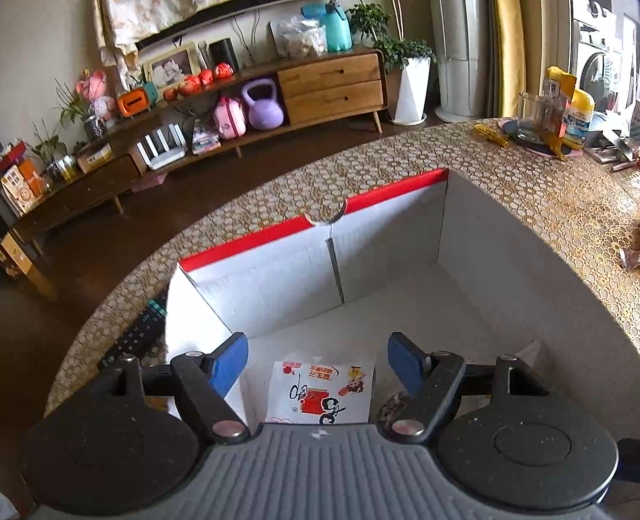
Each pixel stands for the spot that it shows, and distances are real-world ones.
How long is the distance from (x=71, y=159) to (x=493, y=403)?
6.473 feet

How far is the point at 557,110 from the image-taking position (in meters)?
0.332

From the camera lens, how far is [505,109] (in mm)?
1251

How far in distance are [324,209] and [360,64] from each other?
1.233 meters

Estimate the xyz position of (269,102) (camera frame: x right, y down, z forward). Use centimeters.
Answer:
(-23.8, -74.6, 131.3)

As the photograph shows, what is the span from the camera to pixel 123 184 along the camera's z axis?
138.1 cm

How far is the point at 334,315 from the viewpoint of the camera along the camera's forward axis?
26.0 cm

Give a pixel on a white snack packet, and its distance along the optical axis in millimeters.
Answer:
(320, 395), 182 millimeters

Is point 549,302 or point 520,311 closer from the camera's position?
point 549,302

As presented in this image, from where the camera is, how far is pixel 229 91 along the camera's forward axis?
130.1cm

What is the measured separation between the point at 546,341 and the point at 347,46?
5.105 feet

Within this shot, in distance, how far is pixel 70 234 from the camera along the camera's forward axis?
4.873 feet

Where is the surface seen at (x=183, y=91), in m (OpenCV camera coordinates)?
(-0.655, -0.812, 1.214)

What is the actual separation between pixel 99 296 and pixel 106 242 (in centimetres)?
38.7

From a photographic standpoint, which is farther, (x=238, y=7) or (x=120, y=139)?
(x=120, y=139)

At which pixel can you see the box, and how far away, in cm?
(465,221), 21.0 cm

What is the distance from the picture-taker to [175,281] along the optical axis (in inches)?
6.78

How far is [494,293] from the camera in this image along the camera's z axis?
0.203 metres
